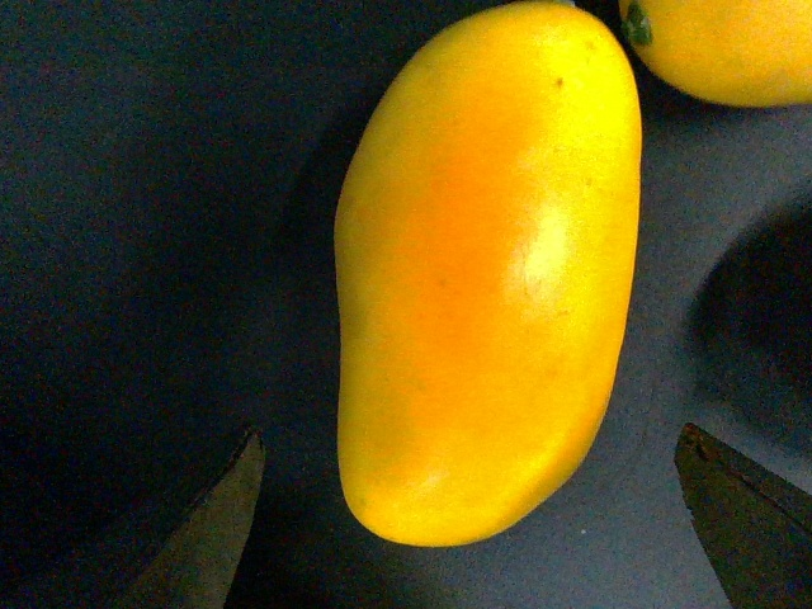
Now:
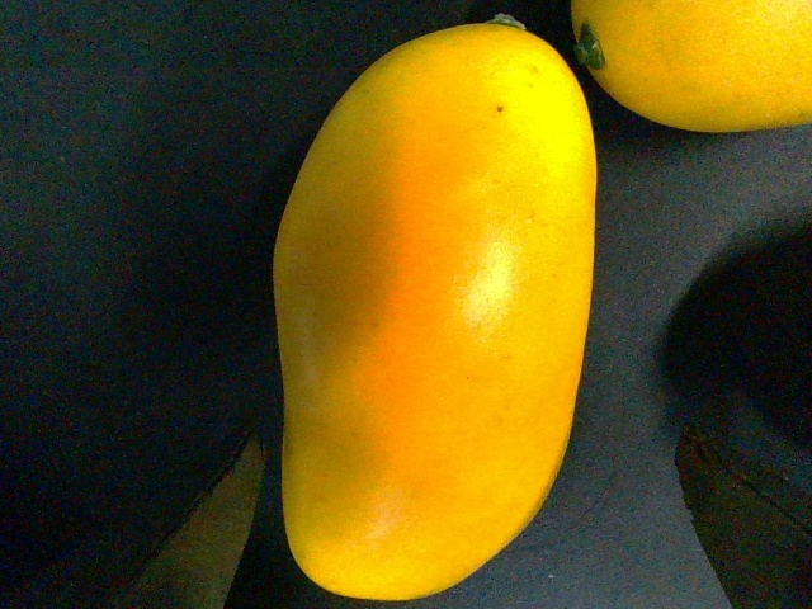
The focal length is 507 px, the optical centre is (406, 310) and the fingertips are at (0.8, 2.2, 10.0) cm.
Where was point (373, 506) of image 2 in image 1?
[431, 453]
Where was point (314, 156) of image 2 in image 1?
[374, 127]
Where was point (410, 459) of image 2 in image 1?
[473, 409]
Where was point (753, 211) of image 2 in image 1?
[785, 183]
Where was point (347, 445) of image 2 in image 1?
[408, 395]
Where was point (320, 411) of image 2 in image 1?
[382, 364]
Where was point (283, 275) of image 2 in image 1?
[347, 242]
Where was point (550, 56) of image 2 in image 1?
[603, 33]
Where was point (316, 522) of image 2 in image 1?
[374, 469]
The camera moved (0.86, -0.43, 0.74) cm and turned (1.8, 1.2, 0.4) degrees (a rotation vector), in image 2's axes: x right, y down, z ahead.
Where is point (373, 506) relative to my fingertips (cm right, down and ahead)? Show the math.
Same point in image 1: (431, 453)
Lens distortion: small
Without the rotation = (431, 453) rotated by (-1.8, -1.2, -0.4) degrees = (422, 470)
Disparity in x = 422 - 373 = 49 px
Pixels from centre = 422 - 406 = 16 px
Depth = (focal length × move right - pixels from centre × move ahead) / disparity = (507 × 0.86 - 16 × 0.74) / 49 = (436.02 - 11.84) / 49 = 424.18 / 49 = 8.7 cm
Right of the camera = (x - centre x) × depth / focal length = (373 - 406) × 8.7 / 507 = -0.6 cm
Down from the camera = (y - centre y) × depth / focal length = (506 - 310) × 8.7 / 507 = 3.4 cm
Offset = (right, down, depth) - fingertips = (-0.6, 3.4, 8.7) - (0.8, 2.2, 10.0) = (-1.4, 1.2, -1.3) cm
Between the fingers? yes
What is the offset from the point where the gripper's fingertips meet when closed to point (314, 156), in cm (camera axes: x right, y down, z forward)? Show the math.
Same point in image 1: (374, 127)
Lens distortion: small
Without the rotation = (374, 127) rotated by (-1.8, -1.2, -0.4) degrees = (363, 145)
Disparity in x = 363 - 314 = 49 px
Pixels from centre = 363 - 406 = -43 px
Depth = (focal length × move right - pixels from centre × move ahead) / disparity = (507 × 0.86 - (-43) × 0.74) / 49 = (436.02 - (-31.82)) / 49 = 467.84 / 49 = 9.5 cm
Right of the camera = (x - centre x) × depth / focal length = (314 - 406) × 9.5 / 507 = -1.7 cm
Down from the camera = (y - centre y) × depth / focal length = (156 - 310) × 9.5 / 507 = -2.9 cm
Offset = (right, down, depth) - fingertips = (-1.7, -2.9, 9.5) - (0.8, 2.2, 10.0) = (-2.5, -5.1, -0.5) cm
Between the fingers? no
